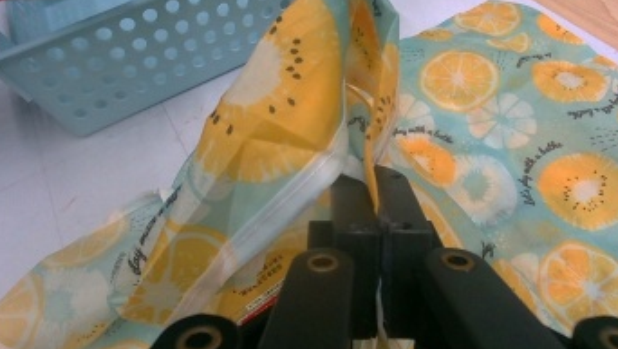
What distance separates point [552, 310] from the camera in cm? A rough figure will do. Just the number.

19

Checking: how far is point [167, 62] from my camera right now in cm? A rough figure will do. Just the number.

28

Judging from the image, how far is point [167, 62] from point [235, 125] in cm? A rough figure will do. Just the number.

20

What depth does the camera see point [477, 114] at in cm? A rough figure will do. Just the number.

25

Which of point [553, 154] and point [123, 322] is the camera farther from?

point [553, 154]

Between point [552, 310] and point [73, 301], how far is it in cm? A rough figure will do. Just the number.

24

